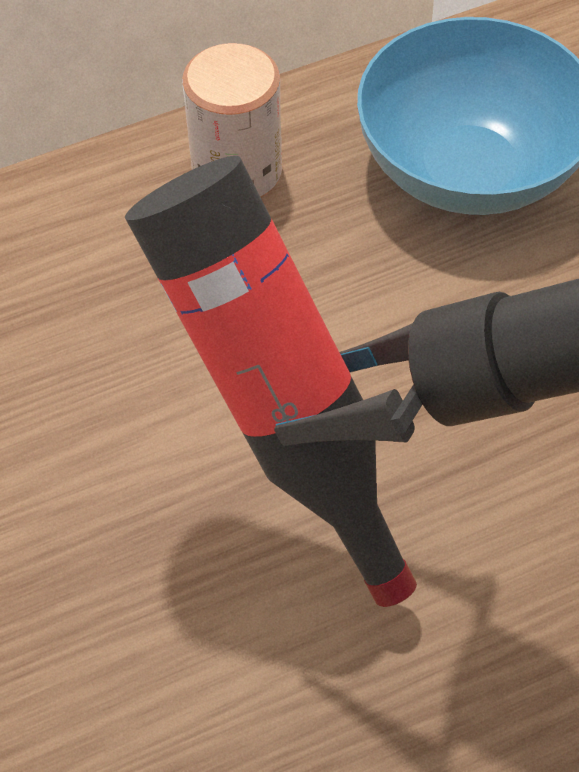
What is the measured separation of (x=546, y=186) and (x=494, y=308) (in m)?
0.319

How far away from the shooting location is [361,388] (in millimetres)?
1031

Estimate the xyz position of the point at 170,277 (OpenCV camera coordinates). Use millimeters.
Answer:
(-68, -62, 803)

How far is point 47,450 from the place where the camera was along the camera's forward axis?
100.6 centimetres

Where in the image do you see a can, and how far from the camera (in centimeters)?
(235, 110), 103.9 centimeters

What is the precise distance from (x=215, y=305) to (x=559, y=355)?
0.651ft

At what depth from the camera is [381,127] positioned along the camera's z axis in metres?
1.135

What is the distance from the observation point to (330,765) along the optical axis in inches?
34.59

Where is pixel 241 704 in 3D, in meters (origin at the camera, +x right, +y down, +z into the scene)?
(-0.031, 0.206, 0.901)

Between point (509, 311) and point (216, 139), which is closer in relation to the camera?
point (509, 311)

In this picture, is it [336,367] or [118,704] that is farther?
[118,704]

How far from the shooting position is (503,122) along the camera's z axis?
1165mm

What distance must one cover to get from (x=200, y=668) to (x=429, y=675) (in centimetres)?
15.0

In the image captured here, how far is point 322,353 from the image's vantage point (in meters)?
0.828

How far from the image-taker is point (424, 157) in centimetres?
114.9

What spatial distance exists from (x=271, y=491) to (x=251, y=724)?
6.66 inches

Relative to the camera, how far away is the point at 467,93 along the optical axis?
3.842 ft
